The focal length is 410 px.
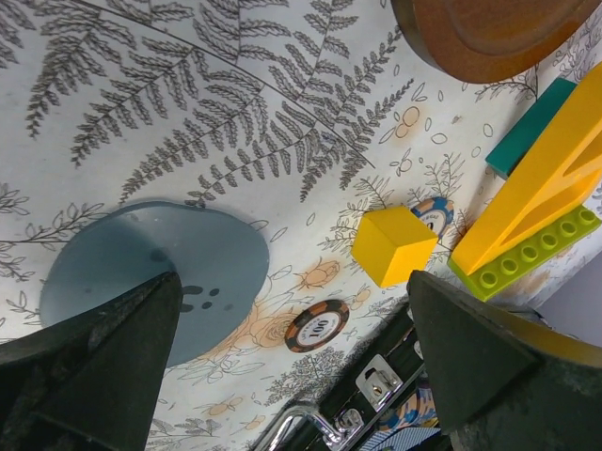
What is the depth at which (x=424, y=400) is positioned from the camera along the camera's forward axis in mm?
265

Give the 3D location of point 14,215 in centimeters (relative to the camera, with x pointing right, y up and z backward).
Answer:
(-7.9, 0.3, -11.1)

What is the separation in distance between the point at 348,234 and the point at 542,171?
0.091 metres

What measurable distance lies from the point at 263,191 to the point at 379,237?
0.192ft

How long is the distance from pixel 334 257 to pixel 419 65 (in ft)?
0.303

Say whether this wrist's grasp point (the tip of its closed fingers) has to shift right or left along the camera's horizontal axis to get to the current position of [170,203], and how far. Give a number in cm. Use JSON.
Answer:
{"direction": "left", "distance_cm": 4.0}

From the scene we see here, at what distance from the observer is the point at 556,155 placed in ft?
0.574

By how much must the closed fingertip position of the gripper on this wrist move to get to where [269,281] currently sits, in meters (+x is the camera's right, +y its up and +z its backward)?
(-0.012, -0.005, -0.034)

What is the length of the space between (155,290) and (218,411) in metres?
0.144

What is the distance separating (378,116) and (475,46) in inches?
1.58

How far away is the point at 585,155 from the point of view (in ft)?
0.629

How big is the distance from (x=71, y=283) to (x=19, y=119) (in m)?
0.057

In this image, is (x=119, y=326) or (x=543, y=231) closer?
(x=119, y=326)

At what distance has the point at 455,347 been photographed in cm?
10.6

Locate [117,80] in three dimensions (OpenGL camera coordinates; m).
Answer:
(-0.047, 0.037, -0.103)

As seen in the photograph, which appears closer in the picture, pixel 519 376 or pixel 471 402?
pixel 519 376

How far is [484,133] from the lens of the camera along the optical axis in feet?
0.637

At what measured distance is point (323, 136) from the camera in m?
0.147

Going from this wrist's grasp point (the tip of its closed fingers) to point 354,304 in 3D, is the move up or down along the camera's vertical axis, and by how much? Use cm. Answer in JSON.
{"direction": "down", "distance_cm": 2.6}

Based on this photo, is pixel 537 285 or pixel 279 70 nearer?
pixel 279 70

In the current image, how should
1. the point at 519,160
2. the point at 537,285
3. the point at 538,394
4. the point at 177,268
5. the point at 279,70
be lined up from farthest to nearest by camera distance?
1. the point at 537,285
2. the point at 519,160
3. the point at 177,268
4. the point at 279,70
5. the point at 538,394

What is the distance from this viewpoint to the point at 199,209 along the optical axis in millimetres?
140

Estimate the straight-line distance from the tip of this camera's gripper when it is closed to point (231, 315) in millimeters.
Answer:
48

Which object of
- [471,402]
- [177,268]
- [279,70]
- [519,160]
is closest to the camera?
[471,402]

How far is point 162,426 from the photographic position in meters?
0.215

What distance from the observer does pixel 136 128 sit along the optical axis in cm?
11.3

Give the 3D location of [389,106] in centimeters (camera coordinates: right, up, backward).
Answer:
(3.3, 4.5, -15.4)
